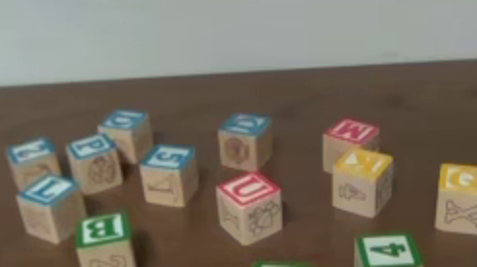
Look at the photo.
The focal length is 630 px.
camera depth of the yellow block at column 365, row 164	40 cm
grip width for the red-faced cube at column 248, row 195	4 cm
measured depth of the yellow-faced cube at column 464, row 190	38 cm
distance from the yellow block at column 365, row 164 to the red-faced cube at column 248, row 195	8 cm
